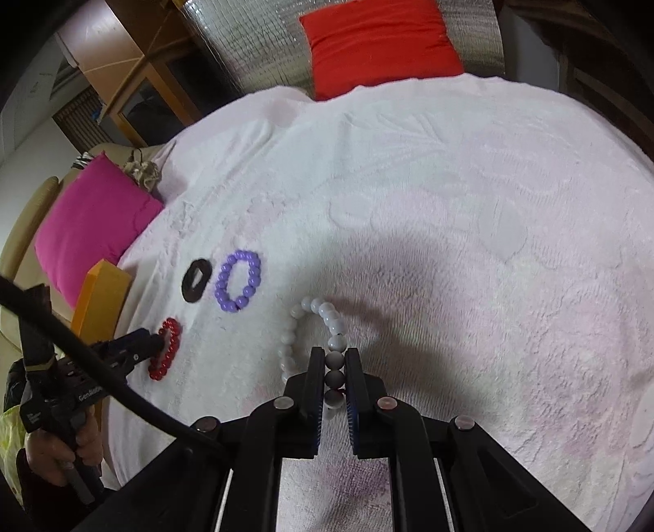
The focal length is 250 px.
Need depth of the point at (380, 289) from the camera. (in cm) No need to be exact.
15 centimeters.

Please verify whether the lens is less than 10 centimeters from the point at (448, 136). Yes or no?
No.

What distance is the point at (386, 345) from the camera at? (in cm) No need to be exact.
13 centimeters.

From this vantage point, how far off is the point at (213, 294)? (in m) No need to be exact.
0.22 meters.

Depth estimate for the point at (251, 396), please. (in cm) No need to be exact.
15 centimeters.

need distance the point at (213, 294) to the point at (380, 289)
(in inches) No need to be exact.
6 inches.

